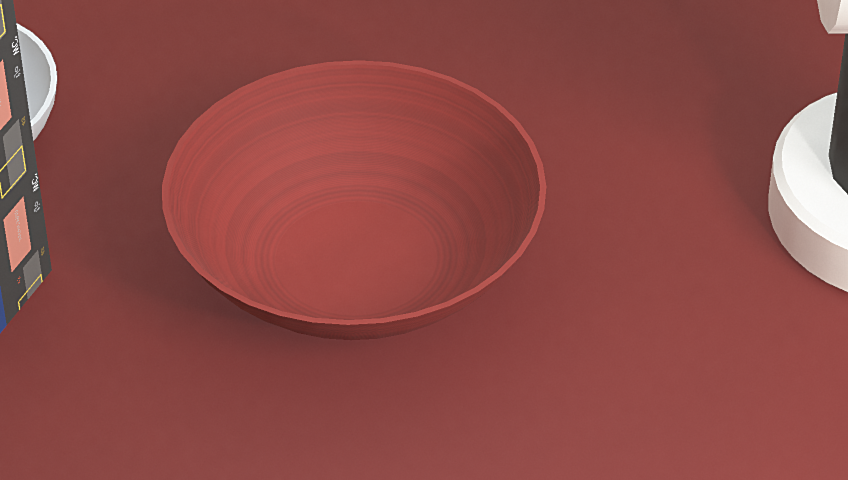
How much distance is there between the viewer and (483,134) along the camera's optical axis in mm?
1324

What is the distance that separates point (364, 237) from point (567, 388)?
13.8 centimetres

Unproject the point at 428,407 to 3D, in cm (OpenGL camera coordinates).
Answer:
(0.2, -7.8, -124.5)

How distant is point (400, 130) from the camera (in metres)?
1.34

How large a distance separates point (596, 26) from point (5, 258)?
365 mm

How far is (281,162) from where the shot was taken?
133.9cm

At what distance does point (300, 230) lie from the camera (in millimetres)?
1324

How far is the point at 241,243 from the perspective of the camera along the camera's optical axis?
51.54 inches

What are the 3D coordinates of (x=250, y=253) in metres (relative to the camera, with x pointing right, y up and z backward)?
(-0.085, -0.007, -1.309)

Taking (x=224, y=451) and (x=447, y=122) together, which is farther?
(x=447, y=122)

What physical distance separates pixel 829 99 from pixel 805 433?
198 millimetres

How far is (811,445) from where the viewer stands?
122.8 centimetres

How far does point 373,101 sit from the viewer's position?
1.35 metres

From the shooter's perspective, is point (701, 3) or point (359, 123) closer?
point (359, 123)

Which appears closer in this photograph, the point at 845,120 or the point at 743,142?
the point at 845,120

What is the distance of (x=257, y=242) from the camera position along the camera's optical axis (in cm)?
131.6

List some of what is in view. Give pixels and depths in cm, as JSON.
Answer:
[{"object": "bowl", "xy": [354, 197], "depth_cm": 134.0}]

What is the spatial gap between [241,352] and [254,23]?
0.801 feet
